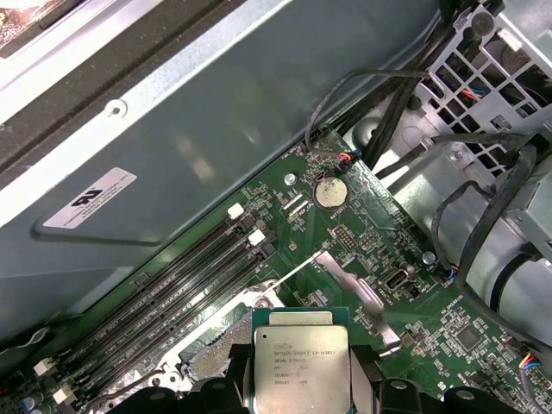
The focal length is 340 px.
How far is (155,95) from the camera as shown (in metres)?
0.076

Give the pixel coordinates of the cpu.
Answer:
[302,366]

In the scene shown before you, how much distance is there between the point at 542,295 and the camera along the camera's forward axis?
8.65 inches

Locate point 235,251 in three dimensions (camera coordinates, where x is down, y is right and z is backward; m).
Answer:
(0.025, -0.025, -0.217)

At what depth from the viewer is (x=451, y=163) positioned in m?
0.234

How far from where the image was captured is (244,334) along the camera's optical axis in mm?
211

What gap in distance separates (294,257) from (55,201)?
5.70 inches

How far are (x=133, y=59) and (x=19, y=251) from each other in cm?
7.8

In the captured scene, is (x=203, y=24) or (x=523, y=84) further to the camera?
(x=523, y=84)

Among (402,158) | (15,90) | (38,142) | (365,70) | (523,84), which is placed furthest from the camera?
(15,90)

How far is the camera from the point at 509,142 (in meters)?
0.188

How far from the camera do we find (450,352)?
8.17 inches

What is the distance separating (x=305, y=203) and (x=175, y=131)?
123mm

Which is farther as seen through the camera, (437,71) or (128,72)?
(437,71)

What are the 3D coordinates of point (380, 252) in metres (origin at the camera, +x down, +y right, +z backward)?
(0.025, 0.067, -0.216)

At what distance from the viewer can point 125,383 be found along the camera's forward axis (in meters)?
0.213

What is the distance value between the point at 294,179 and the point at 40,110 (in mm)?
162

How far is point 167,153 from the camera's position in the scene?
4.77 inches
